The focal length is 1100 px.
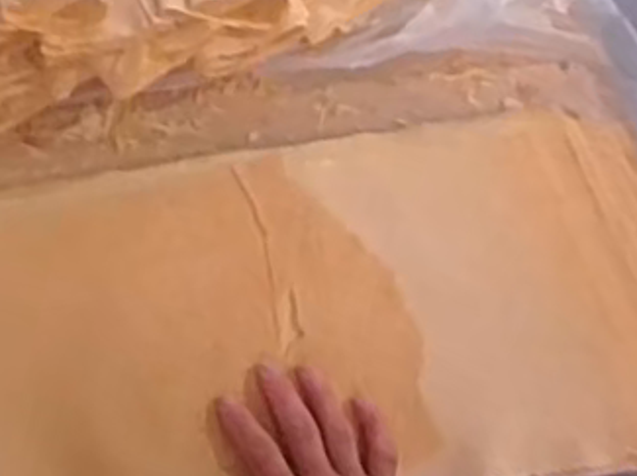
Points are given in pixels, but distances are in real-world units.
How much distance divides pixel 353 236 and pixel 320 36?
0.615 feet

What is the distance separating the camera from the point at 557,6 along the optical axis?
0.928 meters

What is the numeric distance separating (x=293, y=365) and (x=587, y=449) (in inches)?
8.07

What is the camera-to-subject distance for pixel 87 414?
0.717 m

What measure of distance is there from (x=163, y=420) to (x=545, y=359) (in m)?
0.268

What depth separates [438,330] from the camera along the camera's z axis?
31.04 inches

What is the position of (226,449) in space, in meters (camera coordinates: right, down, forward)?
(-0.060, 0.135, 0.714)

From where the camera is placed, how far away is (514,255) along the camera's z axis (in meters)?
0.825

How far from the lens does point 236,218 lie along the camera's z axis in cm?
81.5

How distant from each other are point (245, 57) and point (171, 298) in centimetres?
20.3

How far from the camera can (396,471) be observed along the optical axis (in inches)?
29.16

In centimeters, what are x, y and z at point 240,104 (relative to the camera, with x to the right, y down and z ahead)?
(-6.3, -10.7, 88.0)

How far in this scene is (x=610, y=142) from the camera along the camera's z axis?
2.955ft

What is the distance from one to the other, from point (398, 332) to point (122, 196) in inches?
8.83

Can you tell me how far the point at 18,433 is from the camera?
0.695 metres

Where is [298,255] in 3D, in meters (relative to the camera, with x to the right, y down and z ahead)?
(-0.015, 0.012, 0.798)

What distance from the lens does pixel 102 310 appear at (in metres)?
0.762

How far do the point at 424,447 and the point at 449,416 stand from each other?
0.092 feet
